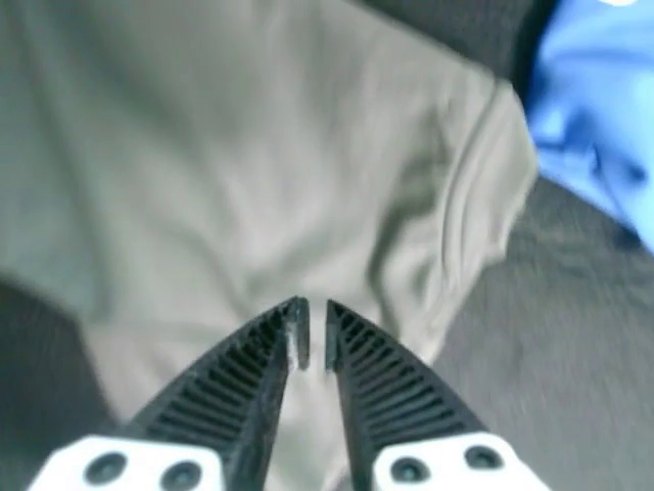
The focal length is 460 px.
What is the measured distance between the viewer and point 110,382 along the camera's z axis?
0.699ft

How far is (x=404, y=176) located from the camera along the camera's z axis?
8.12 inches

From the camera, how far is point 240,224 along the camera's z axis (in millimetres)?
205

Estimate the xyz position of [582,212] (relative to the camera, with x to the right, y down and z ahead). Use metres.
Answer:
(0.118, -0.013, 0.212)

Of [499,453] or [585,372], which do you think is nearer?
[499,453]

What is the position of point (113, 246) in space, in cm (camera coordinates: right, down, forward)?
(-9.0, 0.3, 20.1)

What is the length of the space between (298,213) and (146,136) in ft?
0.235

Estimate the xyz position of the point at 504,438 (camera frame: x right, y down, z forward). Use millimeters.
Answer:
(89, 97, 227)

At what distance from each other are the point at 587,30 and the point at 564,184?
0.210ft

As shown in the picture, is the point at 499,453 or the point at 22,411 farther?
the point at 22,411

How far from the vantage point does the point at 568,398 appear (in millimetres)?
226

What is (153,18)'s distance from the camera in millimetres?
188

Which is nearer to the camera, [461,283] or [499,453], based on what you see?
[499,453]

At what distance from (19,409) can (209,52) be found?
0.593ft

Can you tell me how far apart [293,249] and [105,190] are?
84 mm

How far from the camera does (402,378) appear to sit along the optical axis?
97mm

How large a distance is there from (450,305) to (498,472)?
5.65 inches

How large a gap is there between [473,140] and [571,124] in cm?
4.1

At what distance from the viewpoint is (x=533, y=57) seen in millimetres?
200

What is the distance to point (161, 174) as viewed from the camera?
199 mm

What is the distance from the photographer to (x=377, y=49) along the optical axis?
196 millimetres
